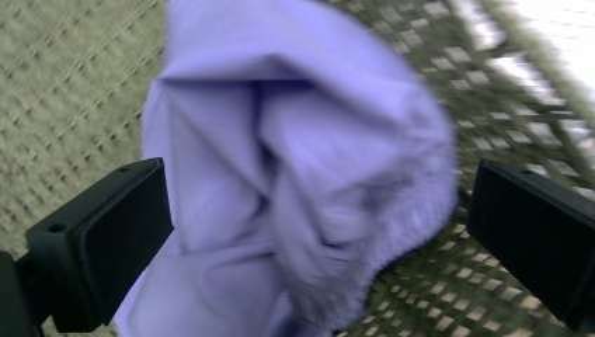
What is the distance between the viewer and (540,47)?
0.089m

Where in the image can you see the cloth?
(295, 183)

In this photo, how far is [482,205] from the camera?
8.5 centimetres

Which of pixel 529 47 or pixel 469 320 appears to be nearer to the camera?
pixel 529 47

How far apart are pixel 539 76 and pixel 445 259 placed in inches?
4.04

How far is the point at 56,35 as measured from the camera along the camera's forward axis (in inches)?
7.37

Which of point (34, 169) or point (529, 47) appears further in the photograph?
point (34, 169)

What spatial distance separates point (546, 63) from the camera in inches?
3.54

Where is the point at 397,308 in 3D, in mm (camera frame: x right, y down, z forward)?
(53, 73, 157)

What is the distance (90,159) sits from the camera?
18.8 cm

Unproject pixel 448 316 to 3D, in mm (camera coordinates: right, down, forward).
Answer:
(67, 66, 133)

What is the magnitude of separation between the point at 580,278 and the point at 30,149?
255 mm

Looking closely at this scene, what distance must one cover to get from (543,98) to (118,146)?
21.1 centimetres

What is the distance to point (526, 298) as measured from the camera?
0.376ft

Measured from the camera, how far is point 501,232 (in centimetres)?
7.9

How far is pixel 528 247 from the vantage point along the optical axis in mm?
71

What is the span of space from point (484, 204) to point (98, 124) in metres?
0.207

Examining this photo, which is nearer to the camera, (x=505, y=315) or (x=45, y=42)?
(x=505, y=315)
